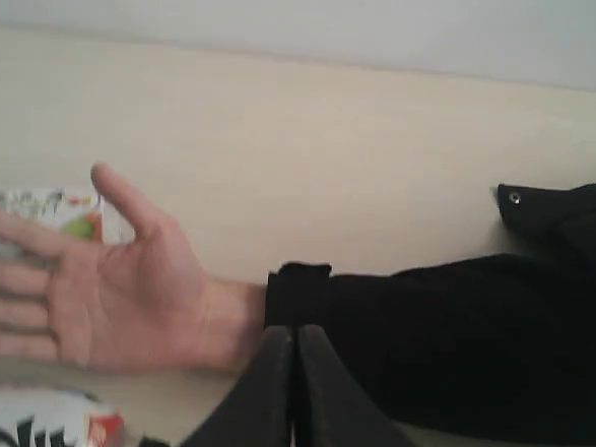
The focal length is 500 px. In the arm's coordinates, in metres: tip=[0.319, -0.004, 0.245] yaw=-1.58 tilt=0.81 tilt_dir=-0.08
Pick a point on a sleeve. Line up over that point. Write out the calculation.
Sleeve: pixel (456, 325)
Going straight down, the gripper lands at: (255, 434)
Offset right in the picture ≈ 0.127 m
Offset up in the picture ≈ 0.063 m
Picture right, in the arm's axes = (cos(yaw), sin(yaw)) = (cos(-1.58), sin(-1.58)) = (-0.009, -1.000)
Picture up, in the arm's axes = (-sin(yaw), cos(yaw)) = (1.000, -0.009)
Move = offset right × picture right + offset up × picture up = 0.127 × (-0.009, -1.000) + 0.063 × (1.000, -0.009) = (0.062, -0.128) m
Target = tip + move = (0.319, -0.004) + (0.062, -0.128) = (0.381, -0.132) m
Distance to move = √(0.062² + (-0.128)²) = 0.142 m
Already lined up (within 0.02 m)? 0.142 ≥ 0.02, so no
